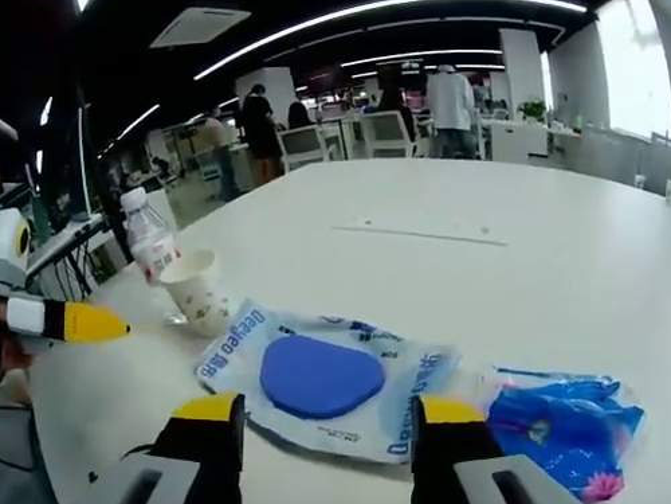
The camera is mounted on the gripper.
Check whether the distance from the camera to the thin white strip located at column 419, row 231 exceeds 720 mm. nope
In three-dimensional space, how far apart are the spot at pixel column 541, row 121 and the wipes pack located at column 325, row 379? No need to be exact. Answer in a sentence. Going straight from the spot at pixel column 541, row 121 to the wipes pack located at column 325, row 379 covers 3648 mm.
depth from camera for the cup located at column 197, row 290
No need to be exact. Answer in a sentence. Measured from the camera, the cup located at column 197, row 290 is 258 mm away.
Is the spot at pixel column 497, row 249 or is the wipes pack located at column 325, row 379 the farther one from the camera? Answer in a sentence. Between the spot at pixel column 497, row 249 and the wipes pack located at column 325, row 379, the object deeper in the scene is the spot at pixel column 497, row 249.
